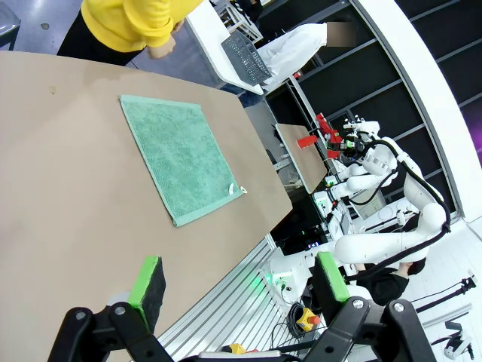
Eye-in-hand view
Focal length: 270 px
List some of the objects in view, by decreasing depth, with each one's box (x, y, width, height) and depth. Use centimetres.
1. brown table: [276, 124, 52, 70]; 237.2 cm
2. gray plastic basket: [221, 30, 50, 55]; 142.7 cm
3. white table: [187, 0, 77, 95]; 137.4 cm
4. green towel: [120, 95, 123, 131]; 68.8 cm
5. brown table: [0, 52, 291, 310]; 39.2 cm

